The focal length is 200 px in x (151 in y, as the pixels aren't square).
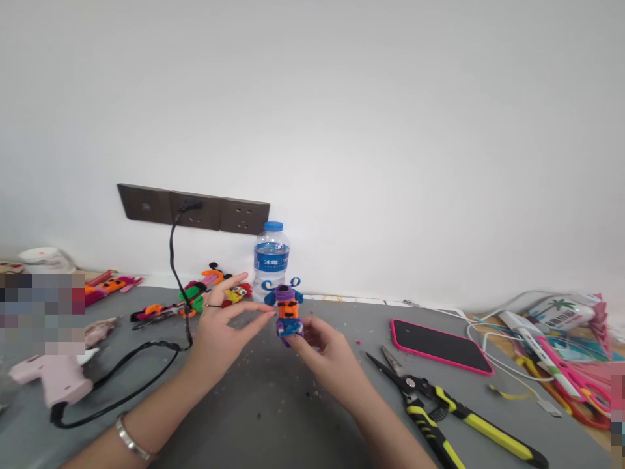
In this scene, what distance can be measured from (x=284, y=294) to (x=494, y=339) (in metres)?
0.461

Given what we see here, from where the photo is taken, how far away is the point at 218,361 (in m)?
0.214

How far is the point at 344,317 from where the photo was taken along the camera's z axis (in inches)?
16.30

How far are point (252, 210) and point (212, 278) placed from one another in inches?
8.54

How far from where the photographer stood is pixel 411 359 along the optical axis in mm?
354

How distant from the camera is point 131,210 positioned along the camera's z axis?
32.3 cm

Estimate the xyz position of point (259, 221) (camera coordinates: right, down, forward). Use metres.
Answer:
(-0.096, -0.031, 0.349)

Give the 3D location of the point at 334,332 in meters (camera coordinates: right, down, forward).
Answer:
(0.027, 0.166, 0.262)

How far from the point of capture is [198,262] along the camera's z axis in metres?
0.412

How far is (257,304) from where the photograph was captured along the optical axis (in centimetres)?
26.0

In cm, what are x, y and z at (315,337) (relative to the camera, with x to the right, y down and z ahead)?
(0.2, 20.3, 30.2)

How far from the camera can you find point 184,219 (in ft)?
1.124

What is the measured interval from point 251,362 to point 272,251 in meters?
0.220

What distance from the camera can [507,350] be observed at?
1.423 feet

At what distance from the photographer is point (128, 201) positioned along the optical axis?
0.313 meters

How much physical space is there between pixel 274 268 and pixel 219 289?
0.111 meters
